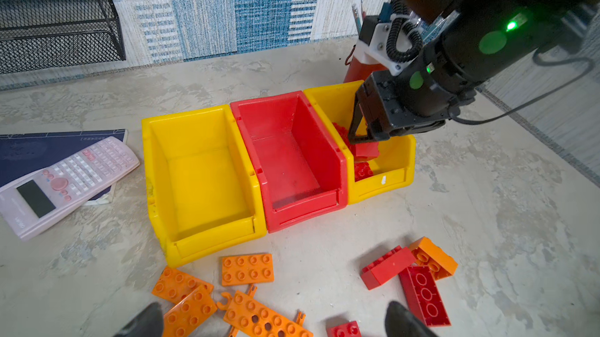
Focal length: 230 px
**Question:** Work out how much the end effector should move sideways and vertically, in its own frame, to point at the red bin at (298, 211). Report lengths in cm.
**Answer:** right 3.6 cm / down 7.7 cm

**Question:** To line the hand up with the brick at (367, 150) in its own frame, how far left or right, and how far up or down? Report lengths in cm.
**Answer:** right 14.9 cm / down 2.7 cm

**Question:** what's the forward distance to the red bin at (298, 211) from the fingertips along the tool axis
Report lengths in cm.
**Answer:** approximately 18.8 cm

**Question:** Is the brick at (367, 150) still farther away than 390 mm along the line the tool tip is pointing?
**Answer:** no

